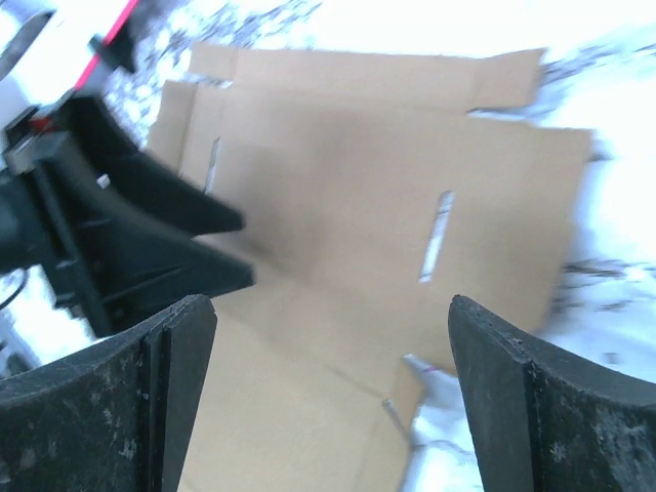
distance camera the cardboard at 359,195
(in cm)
approximately 26.5 cm
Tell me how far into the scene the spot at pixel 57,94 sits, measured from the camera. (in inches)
approximately 17.8 in
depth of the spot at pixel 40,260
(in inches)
approximately 8.4 in
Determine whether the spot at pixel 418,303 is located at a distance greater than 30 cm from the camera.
no
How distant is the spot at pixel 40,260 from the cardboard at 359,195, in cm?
approximately 16.7 cm
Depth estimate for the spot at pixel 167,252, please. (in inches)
approximately 9.0 in
